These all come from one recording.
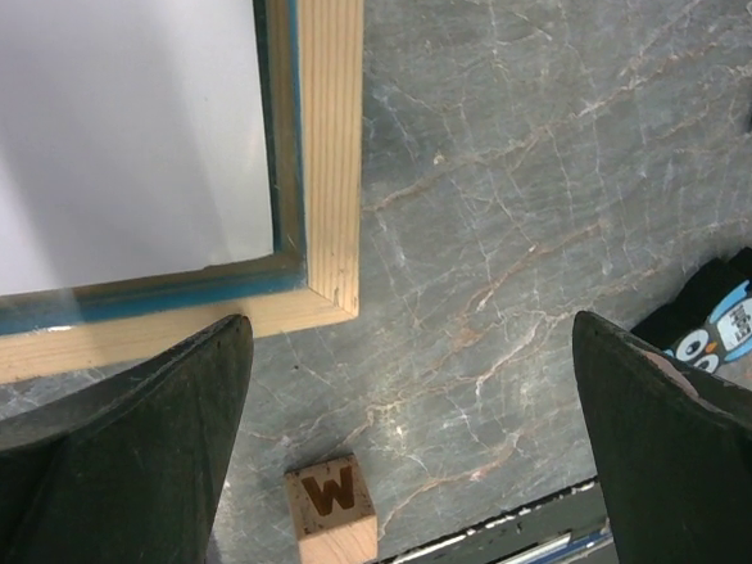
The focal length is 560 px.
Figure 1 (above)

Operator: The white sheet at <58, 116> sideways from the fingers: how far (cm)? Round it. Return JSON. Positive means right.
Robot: {"right_cm": -8}
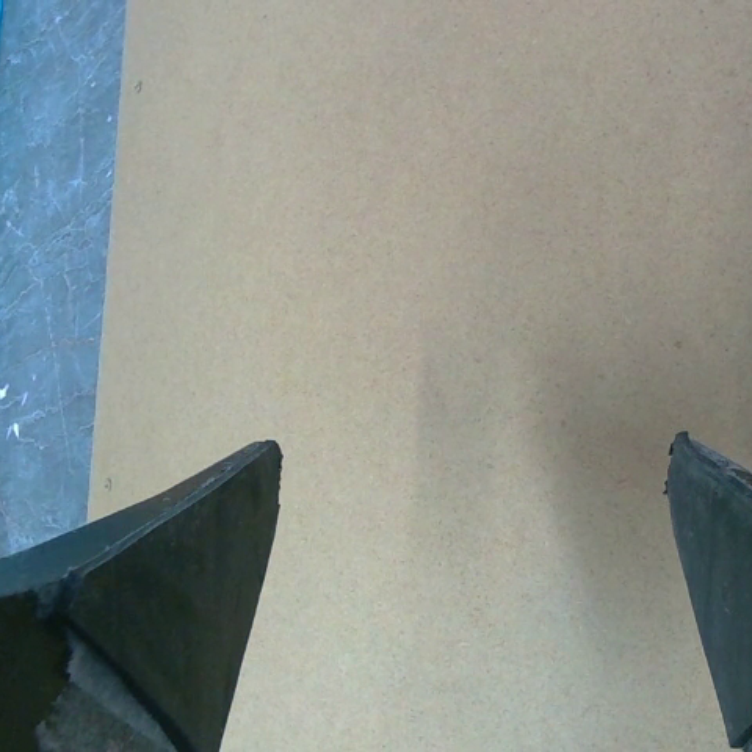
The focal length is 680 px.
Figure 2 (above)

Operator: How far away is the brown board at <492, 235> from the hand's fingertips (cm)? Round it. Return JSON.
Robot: {"value_cm": 9}
